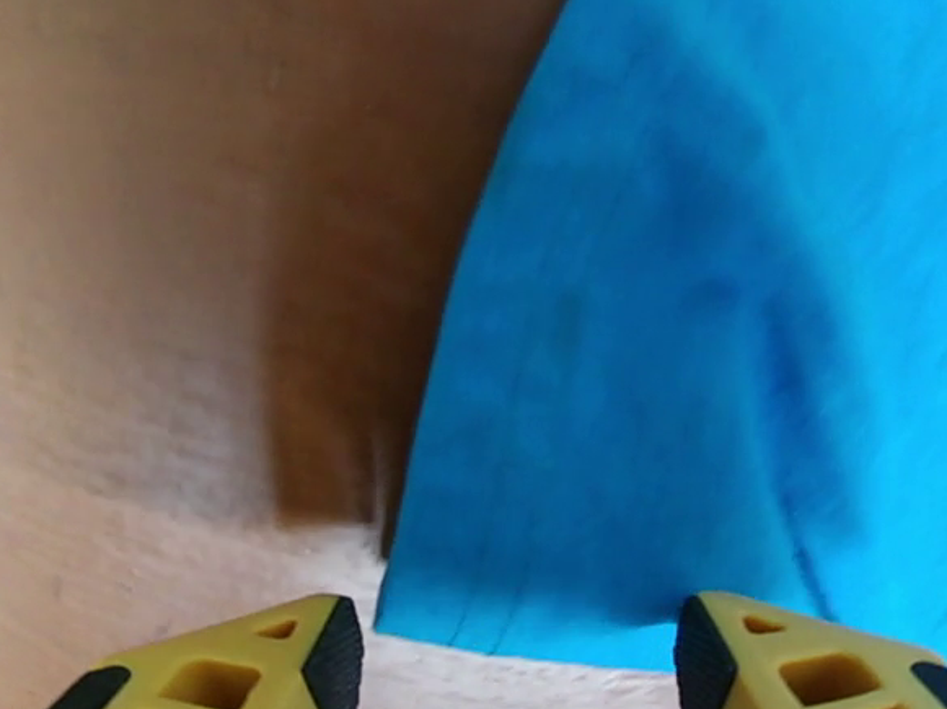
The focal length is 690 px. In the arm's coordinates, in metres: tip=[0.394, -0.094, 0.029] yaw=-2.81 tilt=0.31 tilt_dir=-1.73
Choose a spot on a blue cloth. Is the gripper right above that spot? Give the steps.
Blue cloth: at (828, 317)
Going straight down, the gripper lands at: (525, 548)
Gap right in the picture ≈ 0.051 m
Gap up in the picture ≈ 0.038 m
Picture right, in the arm's axes = (cos(yaw), sin(yaw)) = (cos(-2.81), sin(-2.81)) = (-0.946, -0.326)
Picture up, in the arm's axes = (-sin(yaw), cos(yaw)) = (0.326, -0.946)
Move = gap right × picture right + gap up × picture up = 0.051 × (-0.946, -0.326) + 0.038 × (0.326, -0.946) = (-0.036, -0.053) m
Target = tip + move = (0.394, -0.094) + (-0.036, -0.053) = (0.358, -0.147) m
Length of the move = √((-0.036)² + (-0.053)²) = 0.064 m
Lined up (within 0.02 m)? 0.064 ≥ 0.02, so no
